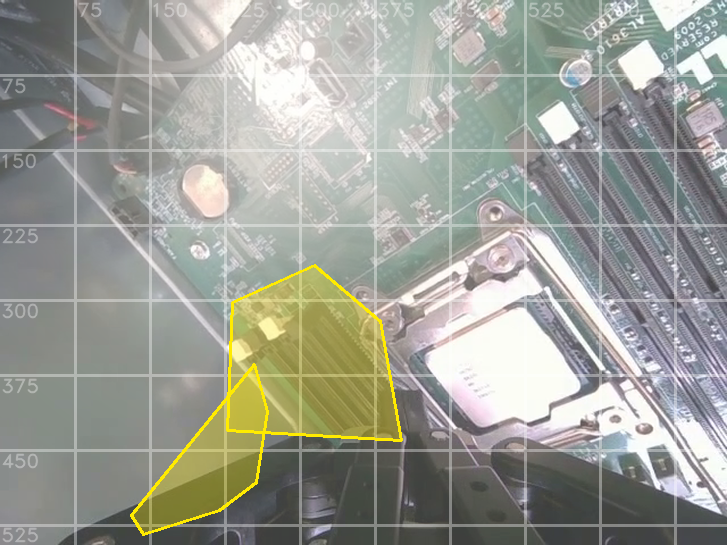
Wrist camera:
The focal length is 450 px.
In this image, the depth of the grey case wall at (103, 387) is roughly 0.14 m.
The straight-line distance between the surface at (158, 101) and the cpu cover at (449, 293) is 0.13 m.
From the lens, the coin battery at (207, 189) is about 0.16 m away.
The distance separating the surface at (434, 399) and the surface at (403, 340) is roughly 0.03 m.
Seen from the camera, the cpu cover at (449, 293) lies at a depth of 0.15 m.
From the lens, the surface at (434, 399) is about 0.17 m away.
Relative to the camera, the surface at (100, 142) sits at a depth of 0.18 m.
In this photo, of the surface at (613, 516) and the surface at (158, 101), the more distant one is the surface at (158, 101).
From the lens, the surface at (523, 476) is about 0.10 m away.
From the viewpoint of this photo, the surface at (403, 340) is 0.16 m away.
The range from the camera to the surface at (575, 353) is 0.15 m.
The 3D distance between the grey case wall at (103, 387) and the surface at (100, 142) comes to 0.10 m.
